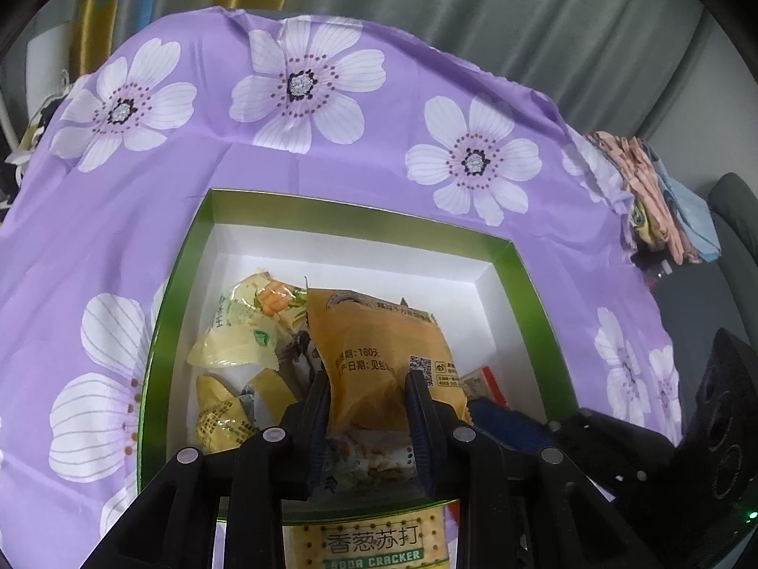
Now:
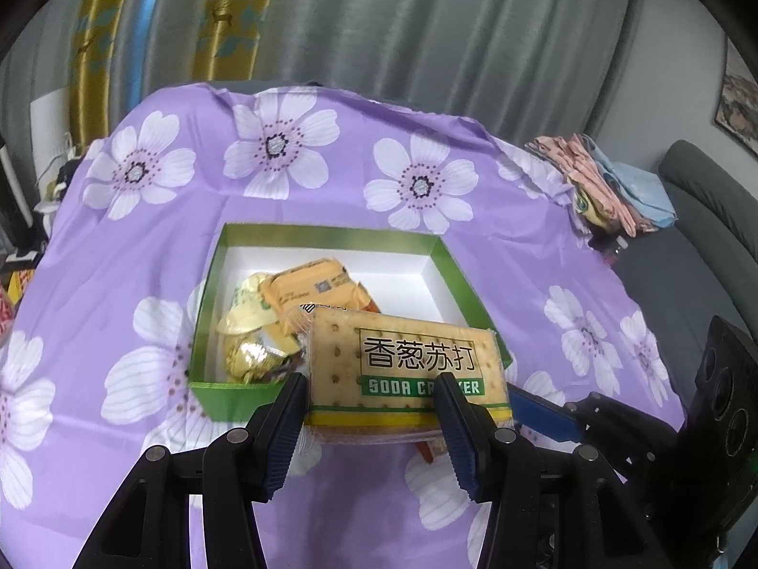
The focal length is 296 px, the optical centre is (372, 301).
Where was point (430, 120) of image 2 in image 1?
[499, 86]
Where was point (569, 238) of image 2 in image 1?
[616, 250]
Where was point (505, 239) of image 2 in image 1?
[559, 242]
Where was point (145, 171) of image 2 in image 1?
[133, 110]
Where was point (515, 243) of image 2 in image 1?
[568, 249]
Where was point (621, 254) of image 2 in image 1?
[663, 279]
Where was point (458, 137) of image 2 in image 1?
[527, 113]
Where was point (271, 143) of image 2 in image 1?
[294, 81]
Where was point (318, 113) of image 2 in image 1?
[360, 52]
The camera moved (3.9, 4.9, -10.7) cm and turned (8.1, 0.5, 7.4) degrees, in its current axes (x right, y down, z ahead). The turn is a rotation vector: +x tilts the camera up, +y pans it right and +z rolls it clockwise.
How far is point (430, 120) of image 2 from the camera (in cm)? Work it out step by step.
Match in image 1: (499, 86)
Lens distortion: too large to triangulate
Estimated depth ≈ 48.6 cm
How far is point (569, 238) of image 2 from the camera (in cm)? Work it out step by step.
Match in image 1: (616, 250)
Lens distortion: too large to triangulate
Estimated depth ≈ 66.0 cm
